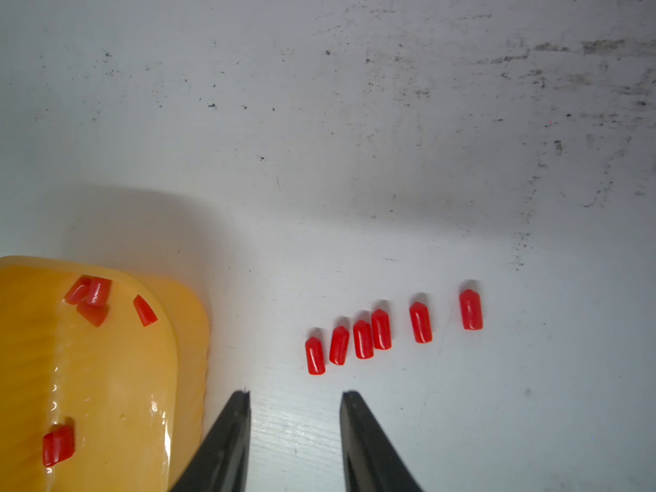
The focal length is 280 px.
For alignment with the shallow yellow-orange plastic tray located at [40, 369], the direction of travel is left.
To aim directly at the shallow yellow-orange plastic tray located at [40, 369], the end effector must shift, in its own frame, down.
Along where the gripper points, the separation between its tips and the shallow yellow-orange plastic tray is 0.101 metres.
